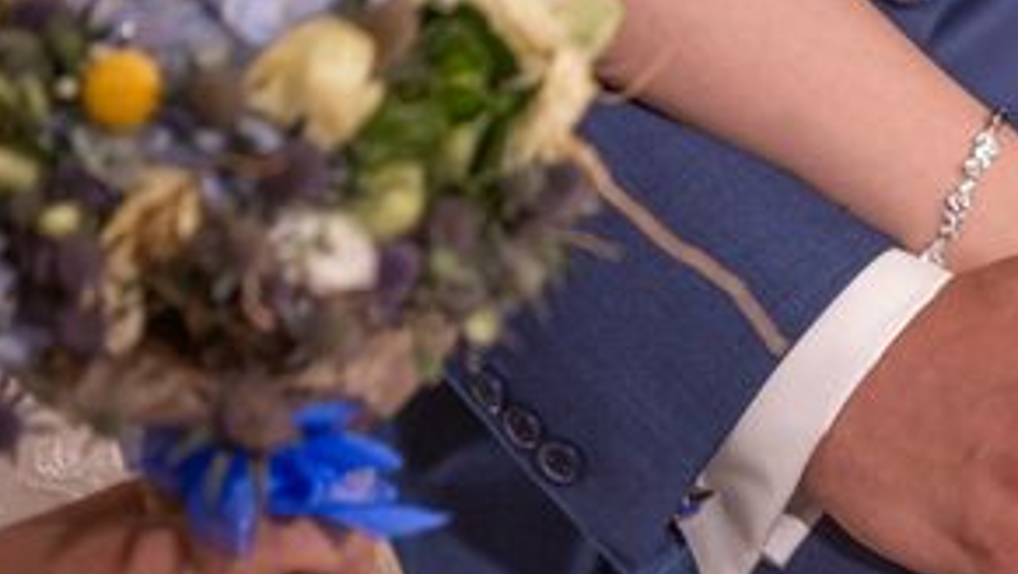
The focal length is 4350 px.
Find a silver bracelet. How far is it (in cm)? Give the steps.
Pixel: (967, 187)
Opposite edges: (932, 260), (998, 110)
Apparent span = sqrt((998 - 932)^2 + (260 - 110)^2) = 164 px
True span ≈ 5.3 cm
Distance = focal length * true span / apparent span = 4350 * 5.3 / 164 = 140.6 cm
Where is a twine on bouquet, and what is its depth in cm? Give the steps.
Pixel: (680, 246)
Opposite edges: (571, 148), (785, 344)
Apparent span = sqrt((785 - 571)^2 + (344 - 148)^2) = 290 px
True span ≈ 9.0 cm
Distance = focal length * true span / apparent span = 4350 * 9.0 / 290 = 135.0 cm
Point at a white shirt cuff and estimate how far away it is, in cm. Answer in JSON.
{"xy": [795, 425], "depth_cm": 135.1}
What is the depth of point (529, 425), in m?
1.36
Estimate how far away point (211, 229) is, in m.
1.06
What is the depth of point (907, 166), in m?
1.40
